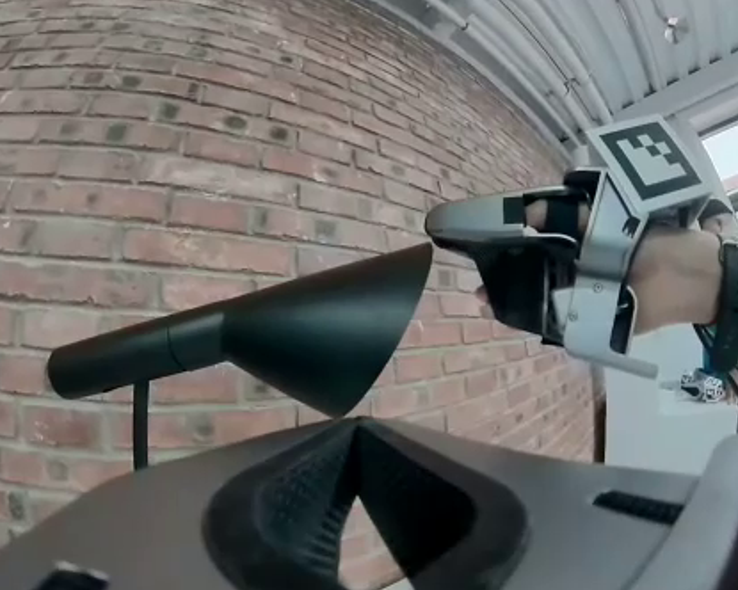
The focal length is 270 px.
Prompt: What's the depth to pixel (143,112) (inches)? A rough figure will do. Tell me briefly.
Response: Looks like 11 in.

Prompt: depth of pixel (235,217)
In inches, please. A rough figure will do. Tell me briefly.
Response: 14 in.

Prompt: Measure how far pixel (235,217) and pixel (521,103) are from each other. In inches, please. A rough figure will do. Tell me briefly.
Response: I get 75 in.

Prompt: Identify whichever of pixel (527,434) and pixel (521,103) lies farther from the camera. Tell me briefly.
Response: Pixel (521,103) sits farther back.

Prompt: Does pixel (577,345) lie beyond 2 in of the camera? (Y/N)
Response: Y

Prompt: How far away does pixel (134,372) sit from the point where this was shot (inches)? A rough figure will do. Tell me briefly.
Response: That's 6 in.

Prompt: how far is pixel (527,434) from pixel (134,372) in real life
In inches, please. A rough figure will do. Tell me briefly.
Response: Roughly 35 in.

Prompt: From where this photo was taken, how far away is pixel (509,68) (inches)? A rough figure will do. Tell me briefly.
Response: I'd say 43 in.

